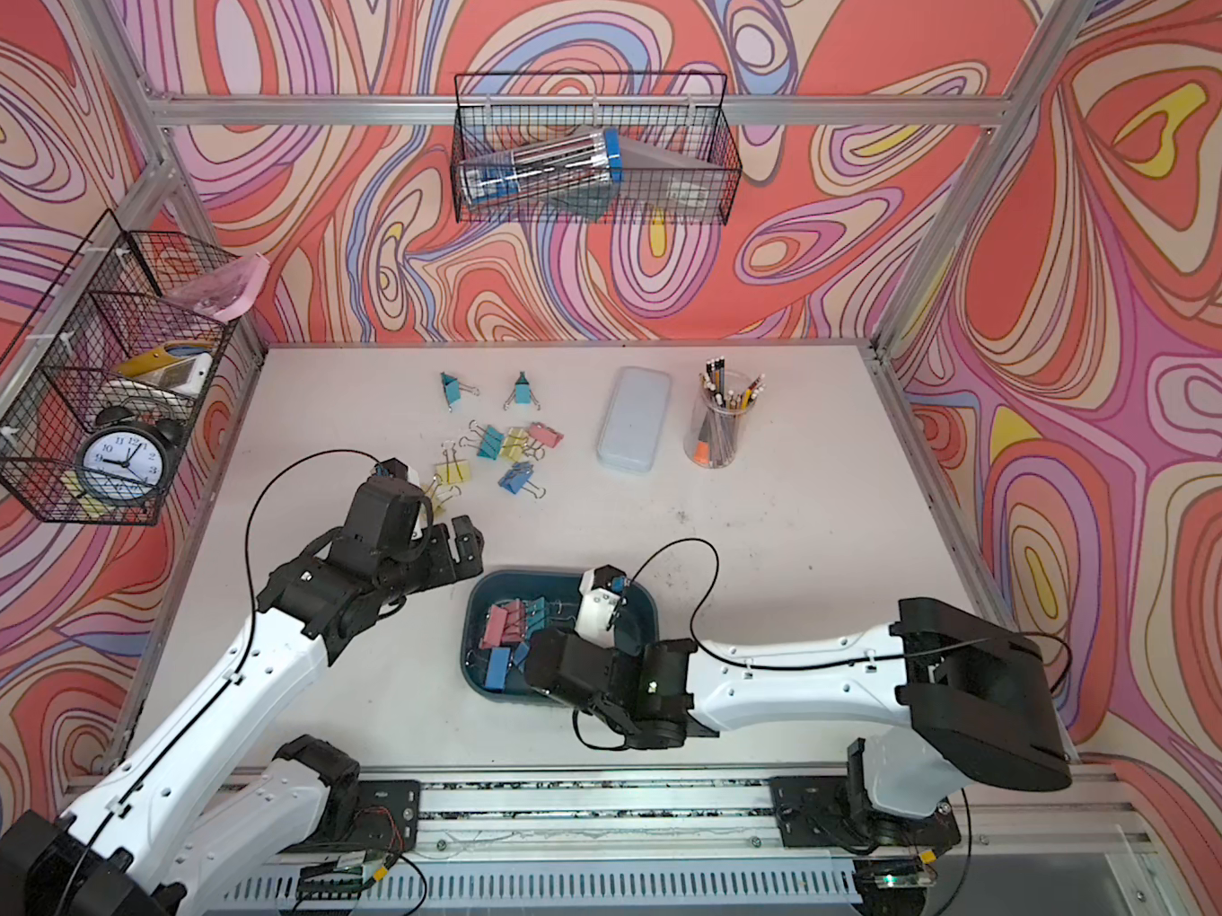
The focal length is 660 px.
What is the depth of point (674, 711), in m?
0.554
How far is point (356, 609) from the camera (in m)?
0.543
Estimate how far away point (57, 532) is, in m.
0.767
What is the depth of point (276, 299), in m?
1.184
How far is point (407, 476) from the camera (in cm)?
74.4
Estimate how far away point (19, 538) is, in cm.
71.0
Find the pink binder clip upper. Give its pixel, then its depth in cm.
(549, 438), 107.9 cm
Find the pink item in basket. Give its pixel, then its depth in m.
(224, 292), 0.786 m
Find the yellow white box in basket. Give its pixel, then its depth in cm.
(185, 369), 75.3 cm
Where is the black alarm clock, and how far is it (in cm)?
(123, 462), 68.6 cm
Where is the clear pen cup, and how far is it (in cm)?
(723, 400), 93.2 cm
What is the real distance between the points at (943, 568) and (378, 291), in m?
1.000
